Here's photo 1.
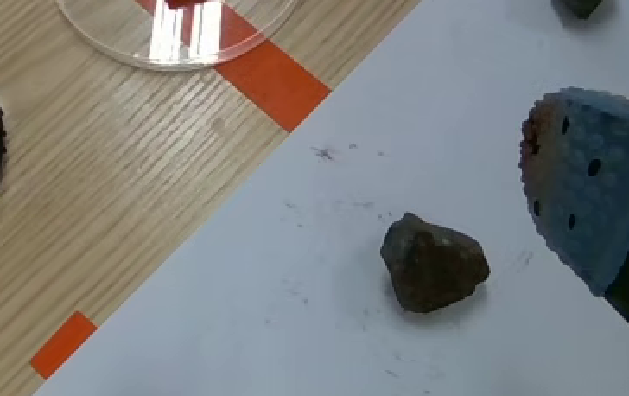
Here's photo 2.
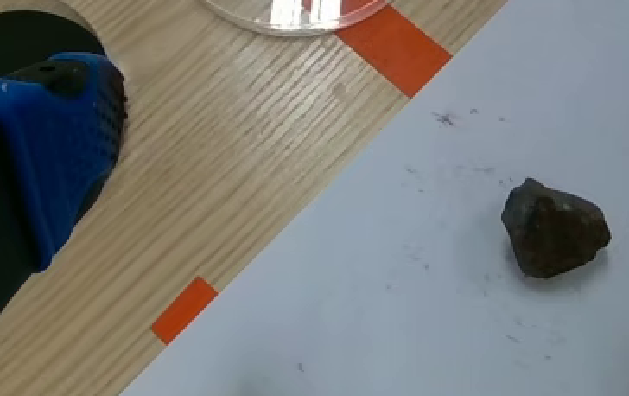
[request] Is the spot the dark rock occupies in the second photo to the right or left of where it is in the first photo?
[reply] Right.
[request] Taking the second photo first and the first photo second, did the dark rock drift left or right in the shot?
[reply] Left.
